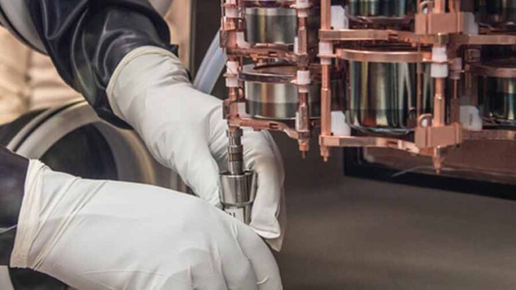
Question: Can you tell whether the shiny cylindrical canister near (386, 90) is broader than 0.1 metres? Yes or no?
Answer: No

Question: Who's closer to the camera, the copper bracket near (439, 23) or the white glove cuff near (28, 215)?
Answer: copper bracket

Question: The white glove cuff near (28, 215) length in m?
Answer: 0.1

